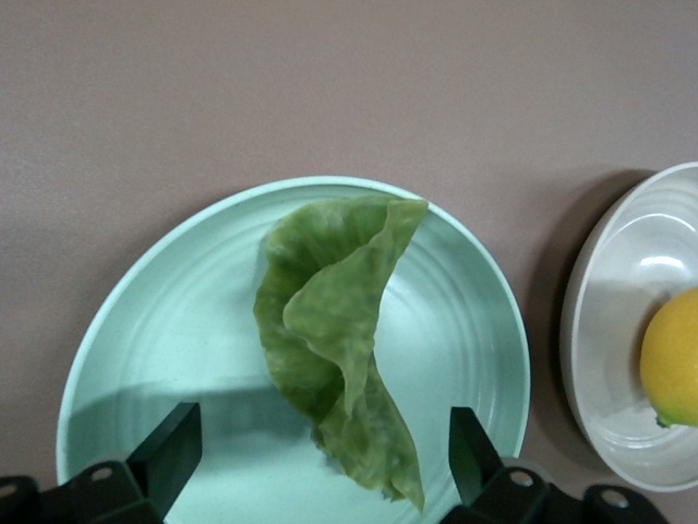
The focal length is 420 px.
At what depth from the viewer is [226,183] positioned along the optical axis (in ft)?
0.587

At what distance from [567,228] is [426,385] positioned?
125 mm

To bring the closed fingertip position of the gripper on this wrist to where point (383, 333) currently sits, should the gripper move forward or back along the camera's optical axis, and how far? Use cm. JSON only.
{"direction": "forward", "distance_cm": 3.9}

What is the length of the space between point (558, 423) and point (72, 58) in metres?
0.302

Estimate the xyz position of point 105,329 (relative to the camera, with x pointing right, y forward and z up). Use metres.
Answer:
(-0.084, 0.143, -0.021)

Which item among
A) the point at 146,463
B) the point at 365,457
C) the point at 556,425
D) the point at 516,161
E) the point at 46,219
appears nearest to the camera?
the point at 146,463

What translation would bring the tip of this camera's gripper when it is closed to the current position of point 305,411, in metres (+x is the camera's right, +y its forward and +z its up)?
(-0.010, 0.021, -0.001)

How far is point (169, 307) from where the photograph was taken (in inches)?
6.46

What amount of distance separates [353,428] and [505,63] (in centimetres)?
20.0

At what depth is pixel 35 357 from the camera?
159 millimetres

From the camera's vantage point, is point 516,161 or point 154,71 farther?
point 516,161

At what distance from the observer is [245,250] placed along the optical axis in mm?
174

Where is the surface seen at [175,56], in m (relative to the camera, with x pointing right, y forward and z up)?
(-0.072, 0.169, 0.085)

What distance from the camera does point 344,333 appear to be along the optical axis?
6.07 inches

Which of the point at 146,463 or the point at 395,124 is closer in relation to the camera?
the point at 146,463

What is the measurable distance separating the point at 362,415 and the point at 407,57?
16.7 cm

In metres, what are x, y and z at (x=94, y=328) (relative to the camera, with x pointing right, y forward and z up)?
(-0.085, 0.139, -0.020)

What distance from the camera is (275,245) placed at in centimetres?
17.6

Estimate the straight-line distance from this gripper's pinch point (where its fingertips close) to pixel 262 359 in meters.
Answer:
0.041

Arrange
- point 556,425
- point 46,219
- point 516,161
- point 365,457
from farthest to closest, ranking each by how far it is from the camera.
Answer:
point 556,425, point 516,161, point 365,457, point 46,219

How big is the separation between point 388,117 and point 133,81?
0.110m

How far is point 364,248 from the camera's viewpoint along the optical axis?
0.160 meters

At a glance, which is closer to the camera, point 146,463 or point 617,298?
point 146,463

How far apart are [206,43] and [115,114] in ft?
0.154

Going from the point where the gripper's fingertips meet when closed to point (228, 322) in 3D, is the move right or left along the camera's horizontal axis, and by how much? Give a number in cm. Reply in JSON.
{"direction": "left", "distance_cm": 4.2}

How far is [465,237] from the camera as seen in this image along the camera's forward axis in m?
0.190

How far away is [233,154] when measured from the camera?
0.179 m
